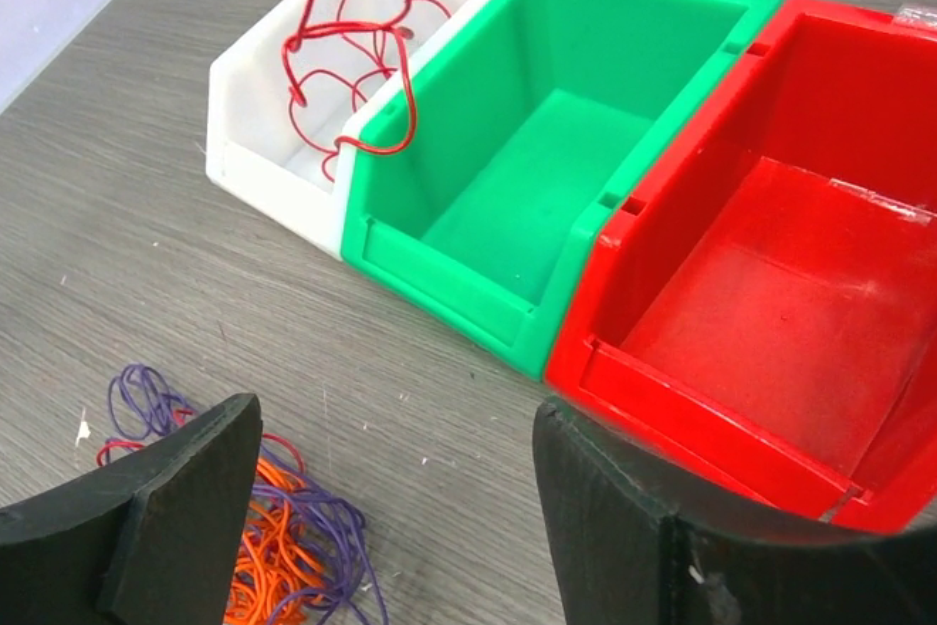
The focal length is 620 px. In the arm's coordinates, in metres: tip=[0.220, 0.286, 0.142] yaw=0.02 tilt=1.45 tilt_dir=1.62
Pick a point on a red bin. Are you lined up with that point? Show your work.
Red bin: at (785, 338)
Going straight down, the gripper lands at: (484, 539)
Offset right in the picture ≈ 0.134 m
Offset up in the picture ≈ 0.071 m
Picture right, in the arm's axes = (cos(yaw), sin(yaw)) = (cos(0.02), sin(0.02)) = (1.000, 0.020)
Picture up, in the arm's axes = (-sin(yaw), cos(yaw)) = (-0.020, 1.000)
Move = offset right × picture right + offset up × picture up = 0.134 × (1.000, 0.020) + 0.071 × (-0.020, 1.000) = (0.133, 0.074) m
New position = tip + move = (0.220, 0.286) + (0.133, 0.074) = (0.353, 0.360) m
Length of the move = √(0.133² + 0.074²) = 0.152 m
Lined up (within 0.02 m)? 0.152 ≥ 0.02, so no
